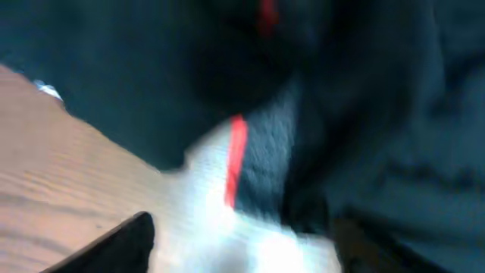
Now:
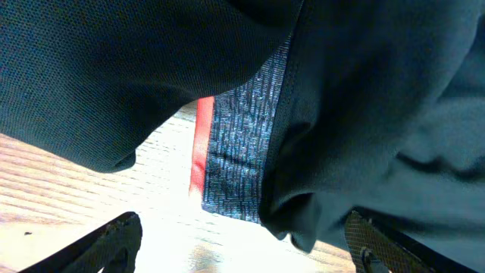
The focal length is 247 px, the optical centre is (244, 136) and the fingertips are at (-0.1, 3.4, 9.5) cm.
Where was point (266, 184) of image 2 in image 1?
[286, 191]
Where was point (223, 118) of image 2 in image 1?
[252, 138]
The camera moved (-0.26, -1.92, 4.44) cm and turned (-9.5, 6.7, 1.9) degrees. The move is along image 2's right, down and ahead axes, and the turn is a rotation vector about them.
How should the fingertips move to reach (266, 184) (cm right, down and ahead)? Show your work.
In image 1: (286, 191)
Lens distortion: small
Without the rotation = (286, 191) rotated by (9.5, -6.7, -1.9) degrees = (257, 148)
Disparity in y = 148 - 184 = -36 px
Pixels from centre = 148 - 136 = 12 px
Depth = (focal length * move down - pixels from centre * move ahead) / disparity = (247 * (-1.92) - 12 * 4.44) / (-36) = (-474.24 - 53.28) / (-36) = -527.52 / (-36) = 14.7 cm
Right of the camera = (x - centre x) * depth / focal length = (266 - 244) * 14.7 / 247 = 1.3 cm
Down from the camera = (y - centre y) * depth / focal length = (184 - 136) * 14.7 / 247 = 2.9 cm
From the fingertips = (right, down, depth) - fingertips = (1.3, 2.9, 14.7) - (-0.1, 3.4, 9.5) = (1.4, -0.5, 5.2) cm
Between the fingers? no
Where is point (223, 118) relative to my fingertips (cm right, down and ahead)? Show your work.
In image 1: (252, 138)
Lens distortion: small
Without the rotation = (252, 138) rotated by (9.5, -6.7, -1.9) degrees = (222, 97)
Disparity in y = 97 - 118 = -21 px
Pixels from centre = 97 - 136 = -39 px
Depth = (focal length * move down - pixels from centre * move ahead) / disparity = (247 * (-1.92) - (-39) * 4.44) / (-21) = (-474.24 - (-173.16)) / (-21) = -301.08 / (-21) = 14.3 cm
Right of the camera = (x - centre x) * depth / focal length = (223 - 244) * 14.3 / 247 = -1.2 cm
Down from the camera = (y - centre y) * depth / focal length = (118 - 136) * 14.3 / 247 = -1.0 cm
From the fingertips = (right, down, depth) - fingertips = (-1.2, -1.0, 14.3) - (-0.1, 3.4, 9.5) = (-1.1, -4.4, 4.8) cm
Between the fingers? no
